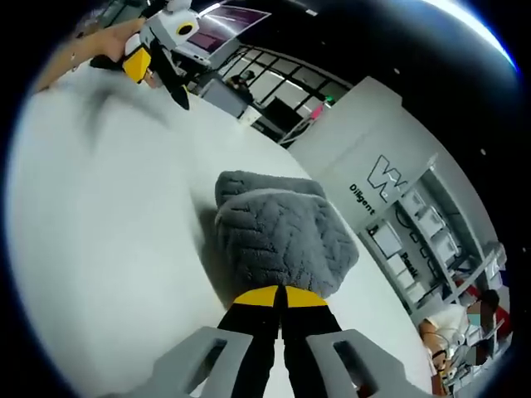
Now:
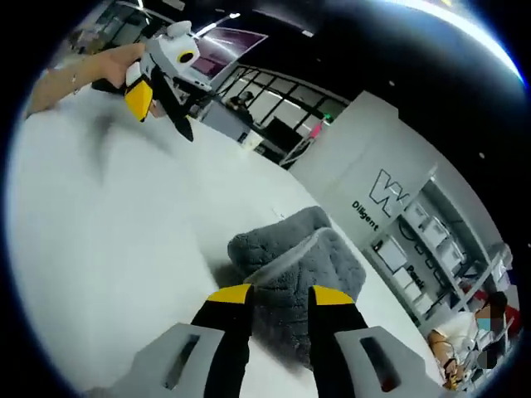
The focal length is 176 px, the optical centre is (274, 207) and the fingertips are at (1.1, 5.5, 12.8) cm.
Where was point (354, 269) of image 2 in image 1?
[344, 242]
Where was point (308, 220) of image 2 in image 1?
[300, 186]
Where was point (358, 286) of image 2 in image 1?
[347, 261]
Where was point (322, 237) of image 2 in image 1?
[311, 201]
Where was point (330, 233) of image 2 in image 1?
[321, 200]
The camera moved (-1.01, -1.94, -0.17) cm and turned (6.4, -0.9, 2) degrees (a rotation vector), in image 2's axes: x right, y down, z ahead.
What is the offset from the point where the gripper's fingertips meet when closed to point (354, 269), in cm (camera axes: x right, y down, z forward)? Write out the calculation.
In image 1: (344, 242)
Lens distortion: too large to triangulate
Depth by eye ≈ 20.8 cm
Right of the camera ≈ 10.7 cm
Down from the camera ≈ 8.3 cm
Offset = (right, down, depth) - fingertips = (10.7, 8.3, 20.8) - (1.1, 5.5, 12.8) = (9.6, 2.8, 8.0) cm
If I closed now, would that point be between the fingertips? no
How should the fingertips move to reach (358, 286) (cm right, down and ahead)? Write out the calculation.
In image 1: (347, 261)
Lens distortion: too large to triangulate
Depth by eye ≈ 20.0 cm
Right of the camera ≈ 11.3 cm
Down from the camera ≈ 10.7 cm
Offset = (right, down, depth) - fingertips = (11.3, 10.7, 20.0) - (1.1, 5.5, 12.8) = (10.2, 5.2, 7.2) cm
If I closed now, would that point be between the fingertips? no
